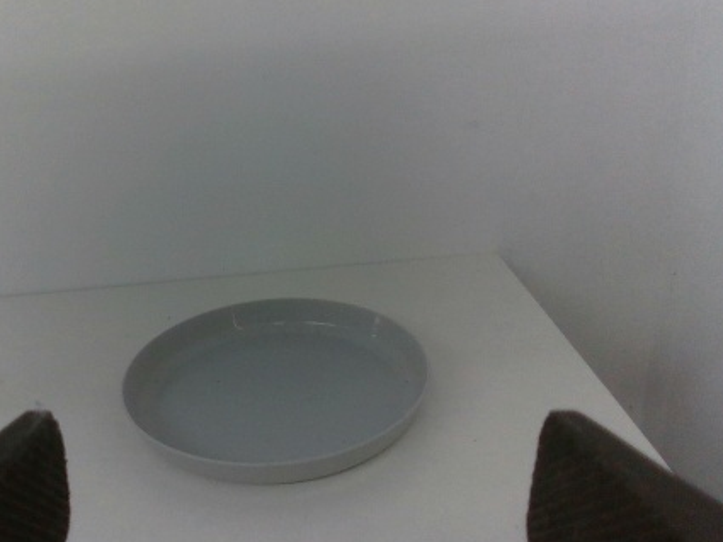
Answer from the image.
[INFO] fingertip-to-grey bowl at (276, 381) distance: 14.9 inches.
